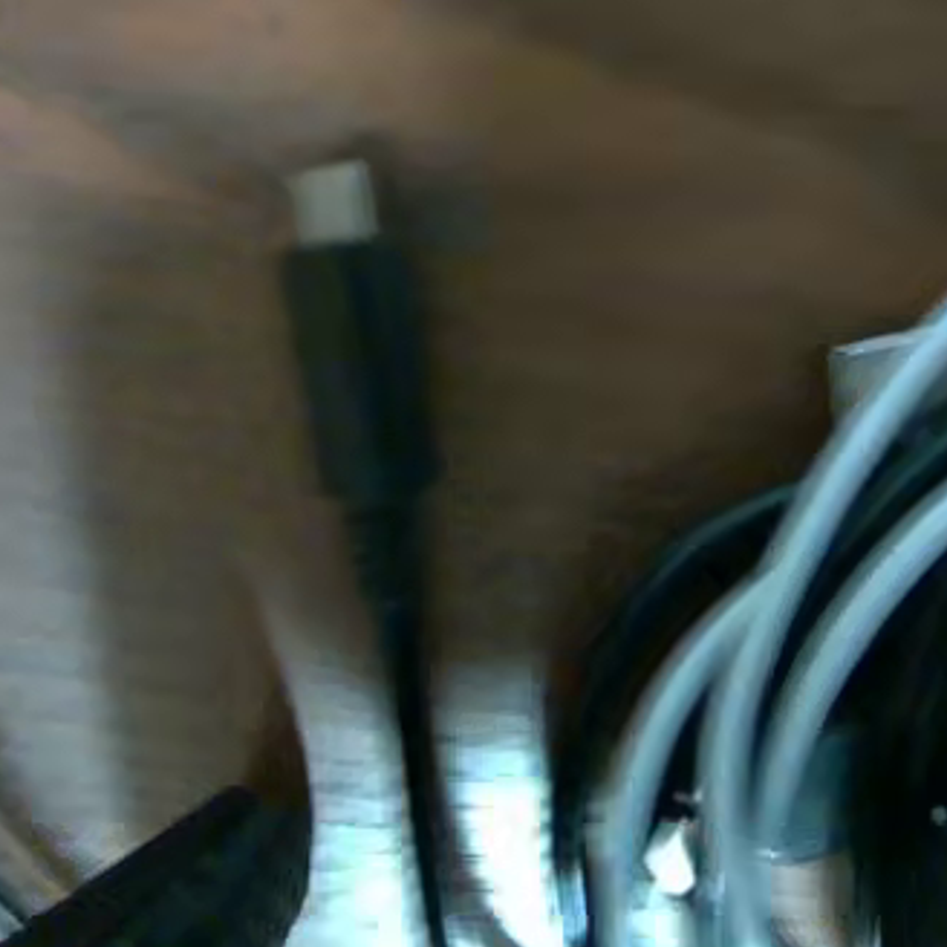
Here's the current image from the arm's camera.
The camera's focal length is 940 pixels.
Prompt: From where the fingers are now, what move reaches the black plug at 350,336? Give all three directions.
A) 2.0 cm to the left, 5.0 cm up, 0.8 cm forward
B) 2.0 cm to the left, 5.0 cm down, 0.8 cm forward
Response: A

